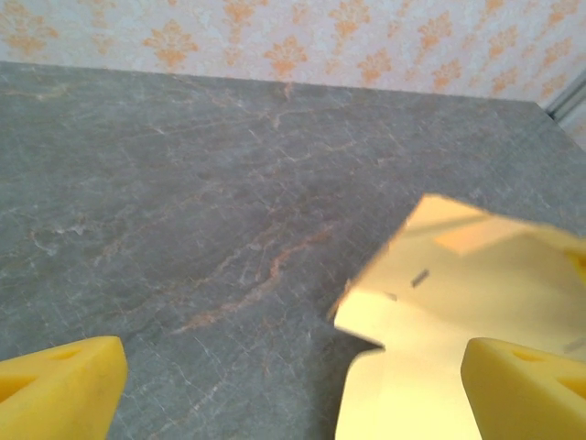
depth at the surface at (321, 300): 0.316 meters.
depth at the surface at (489, 84): 0.638 meters.
depth at the surface at (209, 198): 0.343 meters.
depth at the surface at (518, 21): 0.540 meters.
depth at the surface at (208, 181): 0.356 meters.
depth at the surface at (303, 339): 0.290 meters.
lens-to-surface at (179, 327) distance: 0.267 meters.
the surface at (321, 300) / the surface at (518, 21) distance: 0.538 meters.
